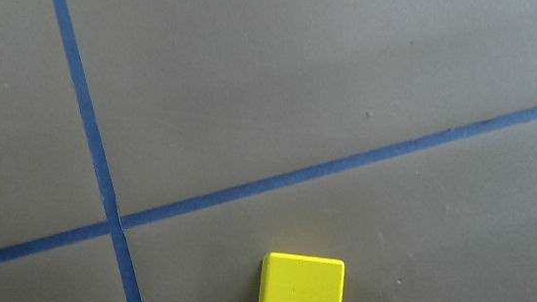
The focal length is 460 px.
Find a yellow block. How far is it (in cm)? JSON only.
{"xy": [303, 295], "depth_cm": 28.6}
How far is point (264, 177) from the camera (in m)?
0.345
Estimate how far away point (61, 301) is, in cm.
32.1
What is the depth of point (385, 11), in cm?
37.1
